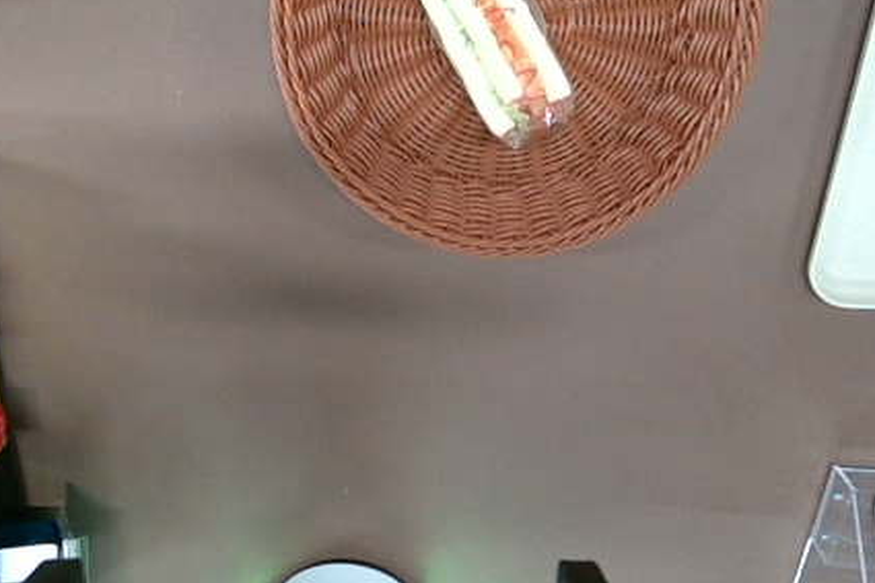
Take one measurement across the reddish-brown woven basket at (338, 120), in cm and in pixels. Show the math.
Real span: about 29.3 cm
Edge pixels: (270, 33), (760, 33)
Apparent span = 760 - 270 = 490 px
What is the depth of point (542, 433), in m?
0.662
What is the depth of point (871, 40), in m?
0.512
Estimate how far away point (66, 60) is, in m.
0.564
